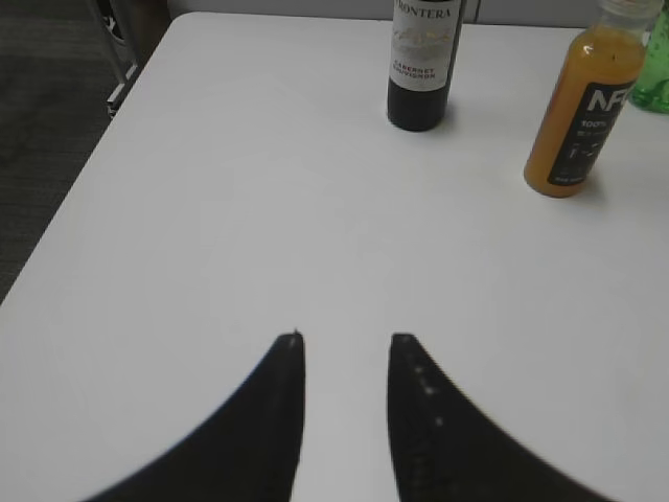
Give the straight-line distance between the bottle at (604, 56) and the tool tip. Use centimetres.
It measures 33.9 centimetres.
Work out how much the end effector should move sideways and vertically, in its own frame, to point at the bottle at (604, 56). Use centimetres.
Move the gripper 18.1 centimetres to the right and 6.3 centimetres up.
